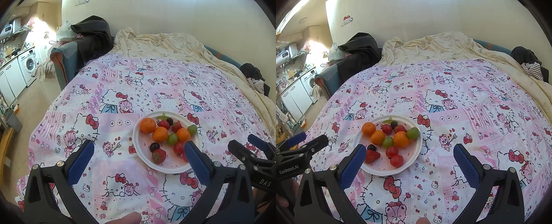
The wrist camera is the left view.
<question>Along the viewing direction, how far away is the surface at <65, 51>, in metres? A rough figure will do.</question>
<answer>The surface at <65, 51> sits about 0.33 metres away.</answer>
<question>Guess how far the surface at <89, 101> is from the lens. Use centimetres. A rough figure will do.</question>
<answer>The camera is 31 centimetres from the surface at <89, 101>.</answer>
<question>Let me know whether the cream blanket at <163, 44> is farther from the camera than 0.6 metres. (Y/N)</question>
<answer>Y</answer>
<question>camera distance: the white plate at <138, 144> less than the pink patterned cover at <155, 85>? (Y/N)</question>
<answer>Y</answer>
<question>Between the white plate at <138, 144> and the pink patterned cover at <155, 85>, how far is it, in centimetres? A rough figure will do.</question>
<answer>roughly 30 centimetres</answer>
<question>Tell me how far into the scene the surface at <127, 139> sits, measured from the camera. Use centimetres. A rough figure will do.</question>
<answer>It's 27 centimetres away.</answer>
